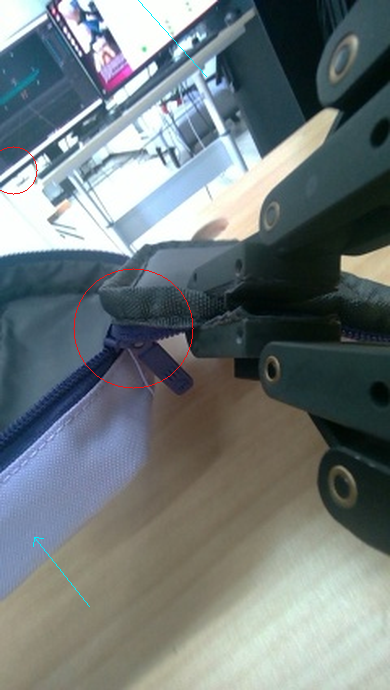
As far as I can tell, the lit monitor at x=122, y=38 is 1512 millimetres from the camera.
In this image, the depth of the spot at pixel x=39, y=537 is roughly 84 millimetres.
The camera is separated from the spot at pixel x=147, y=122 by 2813 millimetres.
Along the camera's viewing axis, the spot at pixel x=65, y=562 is 186 millimetres out.
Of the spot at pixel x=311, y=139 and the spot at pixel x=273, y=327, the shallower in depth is the spot at pixel x=273, y=327.
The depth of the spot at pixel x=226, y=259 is 81 millimetres.
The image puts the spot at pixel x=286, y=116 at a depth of 1554 millimetres.
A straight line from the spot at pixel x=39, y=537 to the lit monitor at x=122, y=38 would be 1998 millimetres long.
